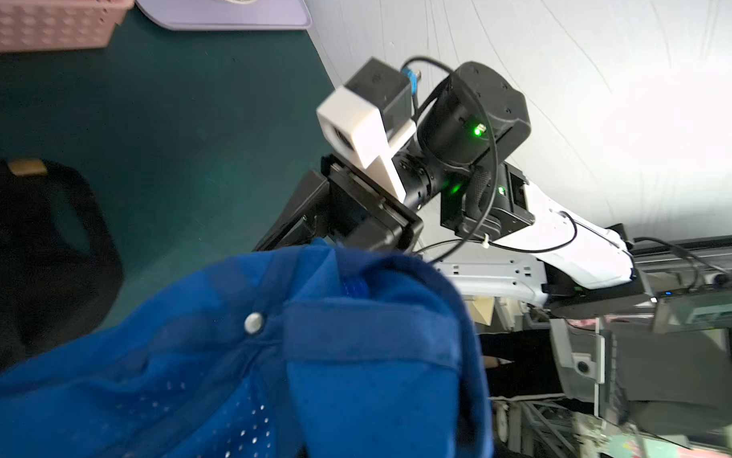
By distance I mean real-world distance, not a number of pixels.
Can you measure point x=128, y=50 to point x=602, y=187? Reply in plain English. That's roughly 85 cm.
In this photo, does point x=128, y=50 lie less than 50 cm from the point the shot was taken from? Yep.
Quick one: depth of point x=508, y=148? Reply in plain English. Looks like 21 cm.
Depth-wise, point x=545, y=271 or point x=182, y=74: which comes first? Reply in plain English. Point x=182, y=74, I think.
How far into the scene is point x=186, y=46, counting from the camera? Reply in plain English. It's about 38 cm away.
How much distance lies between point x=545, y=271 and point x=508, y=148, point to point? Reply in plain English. Somewhere around 30 cm.
